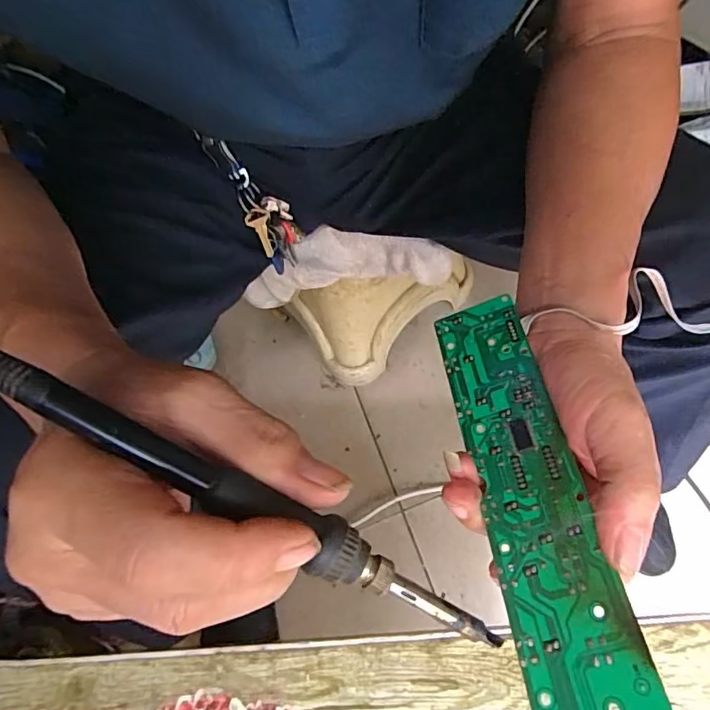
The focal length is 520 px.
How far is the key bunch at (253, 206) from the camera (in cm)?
48.5
